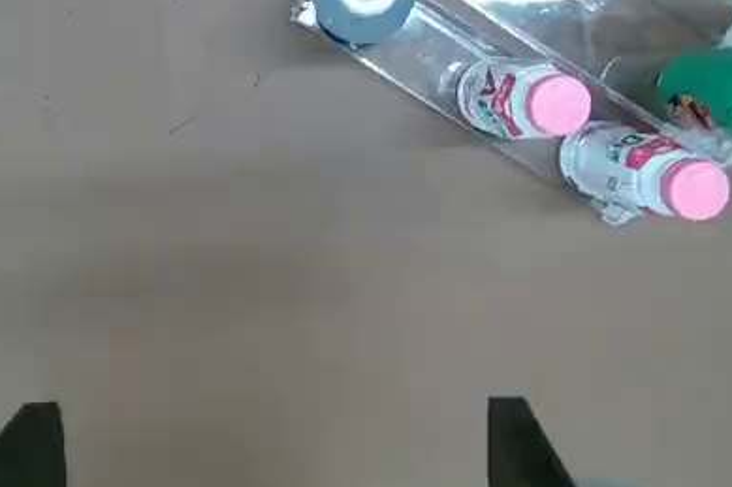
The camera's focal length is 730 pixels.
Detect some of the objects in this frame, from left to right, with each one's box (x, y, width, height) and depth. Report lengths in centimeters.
1. white bottle with pink cap: [457, 58, 134, 81], 52.1 cm
2. white bottle with pink cap: [559, 122, 171, 98], 55.1 cm

